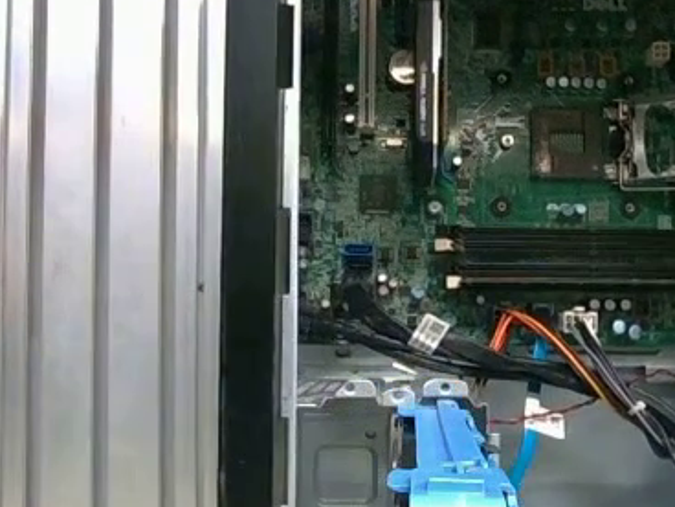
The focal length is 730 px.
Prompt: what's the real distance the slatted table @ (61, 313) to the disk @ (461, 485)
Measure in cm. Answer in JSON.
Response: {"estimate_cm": 36}

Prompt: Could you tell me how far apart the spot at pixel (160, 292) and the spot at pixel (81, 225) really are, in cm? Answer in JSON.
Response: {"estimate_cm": 6}

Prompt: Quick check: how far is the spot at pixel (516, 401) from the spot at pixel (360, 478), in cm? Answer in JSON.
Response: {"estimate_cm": 11}

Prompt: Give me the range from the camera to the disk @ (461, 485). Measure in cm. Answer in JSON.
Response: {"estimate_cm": 14}

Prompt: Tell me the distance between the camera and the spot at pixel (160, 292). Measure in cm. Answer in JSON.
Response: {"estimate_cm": 44}

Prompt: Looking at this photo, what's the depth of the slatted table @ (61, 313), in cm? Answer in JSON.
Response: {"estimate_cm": 45}

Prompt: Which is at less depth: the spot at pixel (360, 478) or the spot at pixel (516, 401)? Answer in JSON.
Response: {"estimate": "spot at pixel (516, 401)"}

